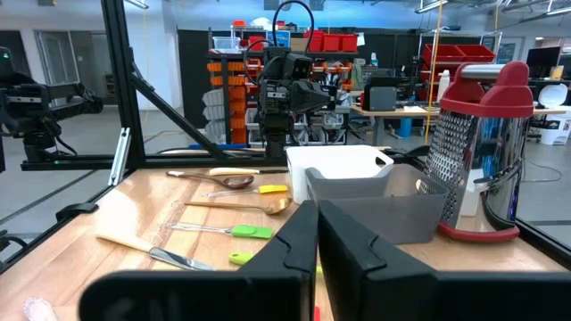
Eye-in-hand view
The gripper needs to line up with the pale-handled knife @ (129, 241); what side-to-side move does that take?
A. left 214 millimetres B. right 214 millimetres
A. left 214 millimetres
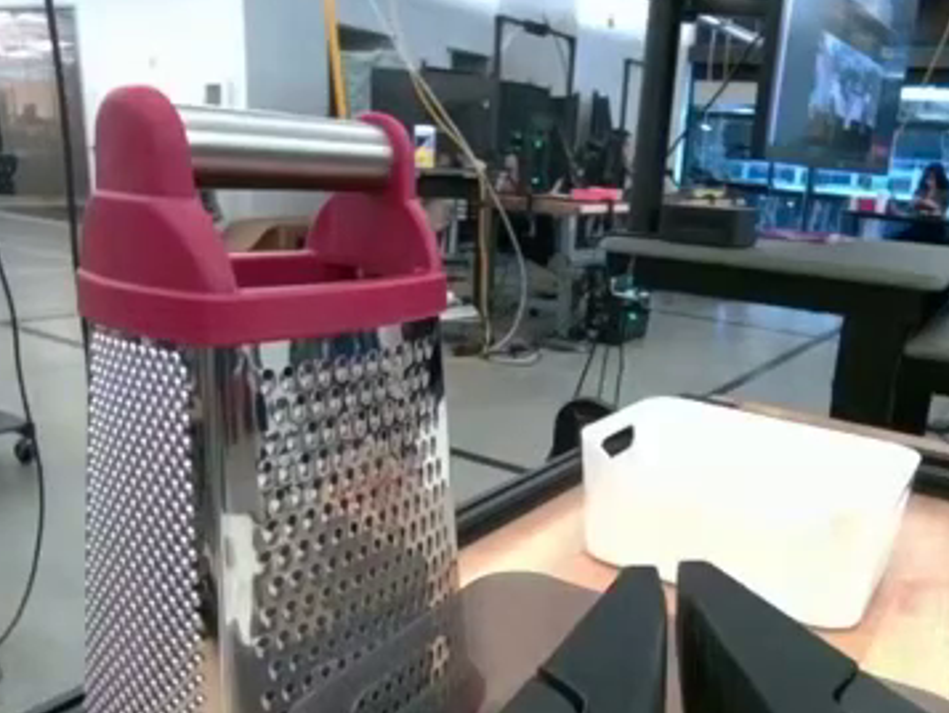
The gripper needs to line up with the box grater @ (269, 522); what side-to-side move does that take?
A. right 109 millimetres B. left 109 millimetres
B. left 109 millimetres
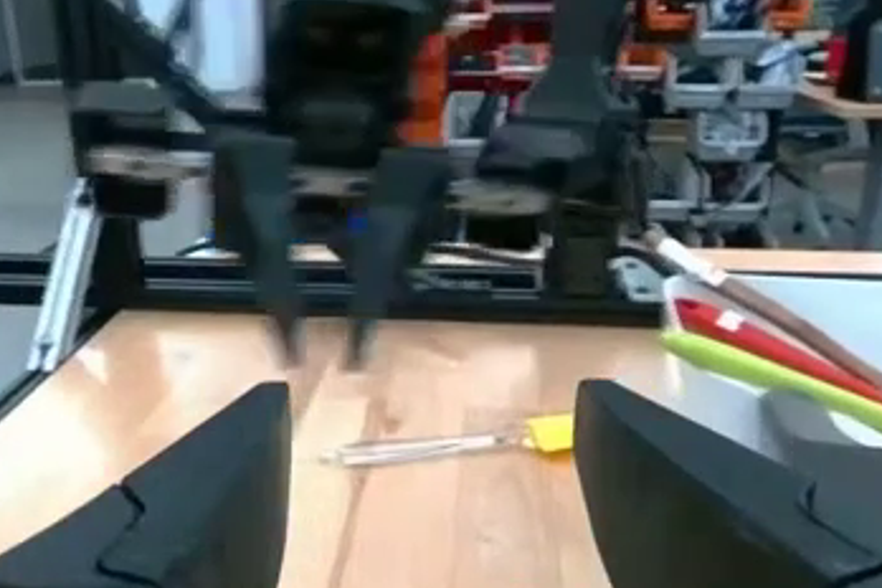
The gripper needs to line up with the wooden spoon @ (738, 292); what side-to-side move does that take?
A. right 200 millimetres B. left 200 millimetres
A. right 200 millimetres
